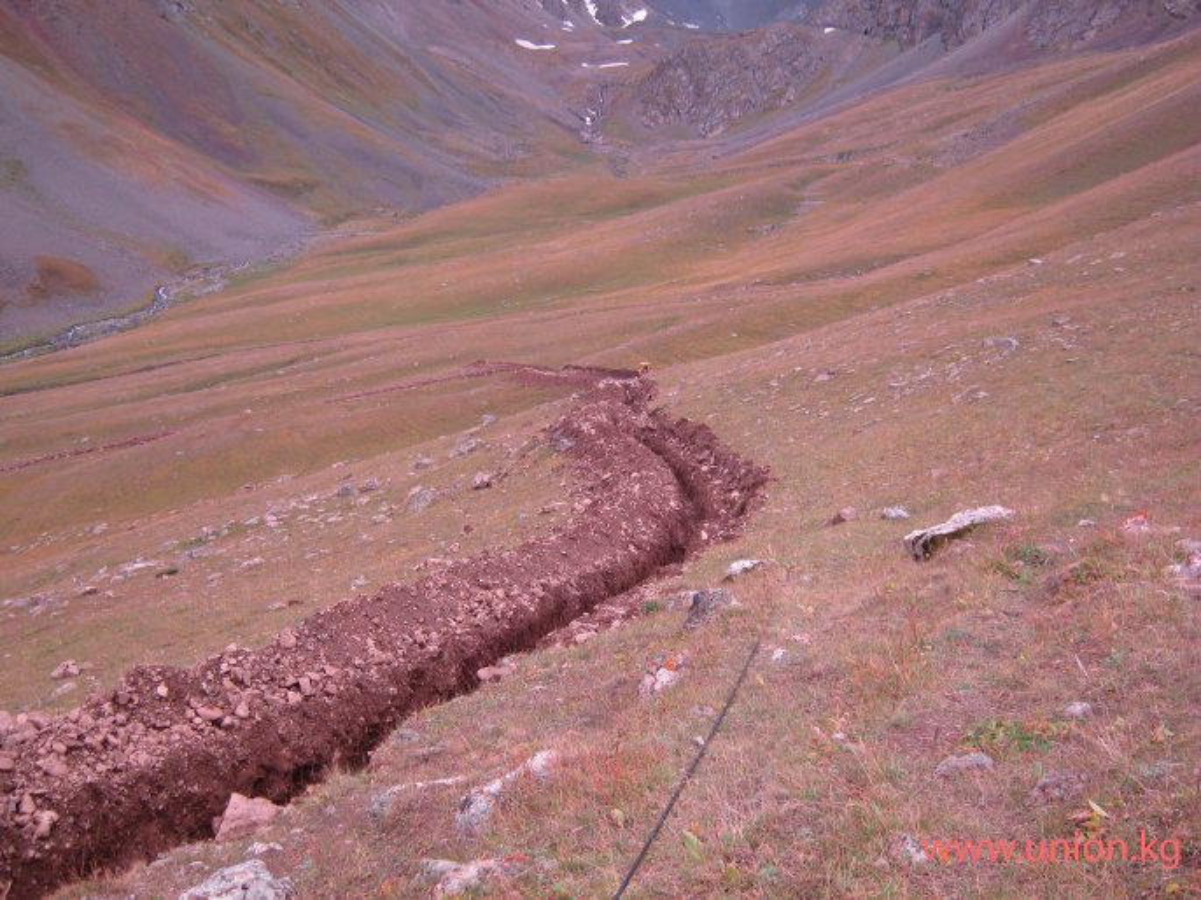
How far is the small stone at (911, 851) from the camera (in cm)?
667.6
